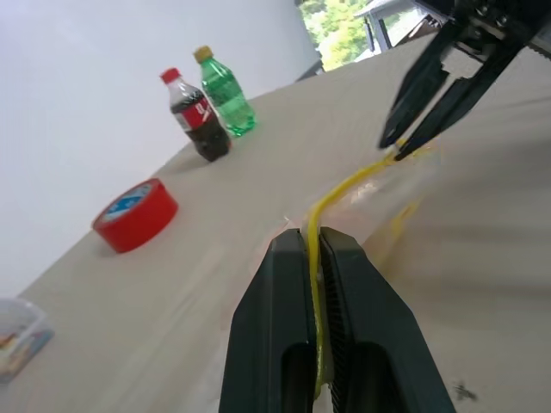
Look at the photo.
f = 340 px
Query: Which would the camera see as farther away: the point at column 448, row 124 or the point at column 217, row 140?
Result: The point at column 217, row 140
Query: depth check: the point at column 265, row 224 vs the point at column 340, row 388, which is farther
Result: The point at column 265, row 224
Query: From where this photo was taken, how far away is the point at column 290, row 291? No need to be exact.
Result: 7 centimetres
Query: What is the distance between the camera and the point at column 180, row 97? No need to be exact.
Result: 52 centimetres
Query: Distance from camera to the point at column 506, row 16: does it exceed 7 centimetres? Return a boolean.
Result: True
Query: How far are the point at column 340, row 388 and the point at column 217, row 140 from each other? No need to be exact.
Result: 53 centimetres
